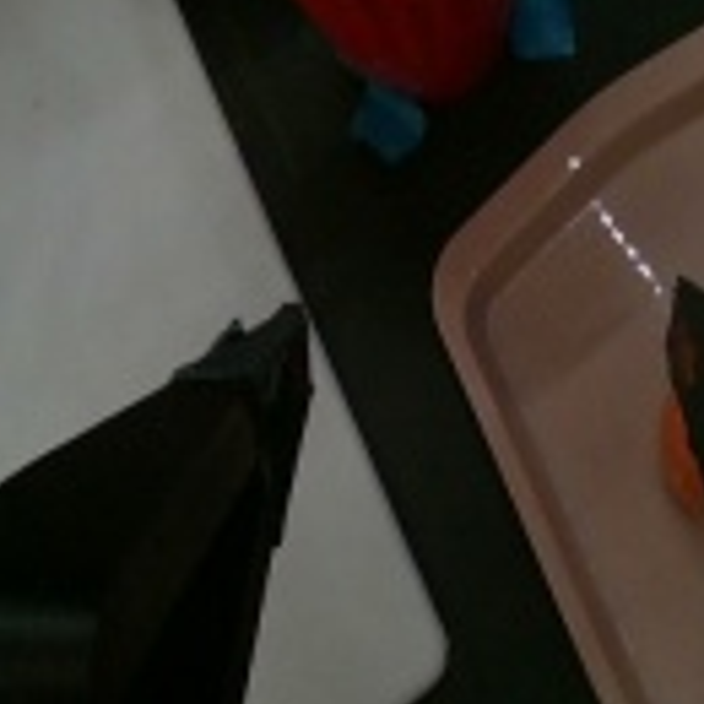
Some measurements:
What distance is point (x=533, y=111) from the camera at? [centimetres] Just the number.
29.1
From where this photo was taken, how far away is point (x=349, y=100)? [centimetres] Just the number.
30.7
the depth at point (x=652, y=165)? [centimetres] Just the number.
27.8
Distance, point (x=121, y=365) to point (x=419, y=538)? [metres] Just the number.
0.116
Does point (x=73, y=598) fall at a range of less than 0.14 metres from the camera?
yep
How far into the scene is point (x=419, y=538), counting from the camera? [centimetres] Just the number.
28.2
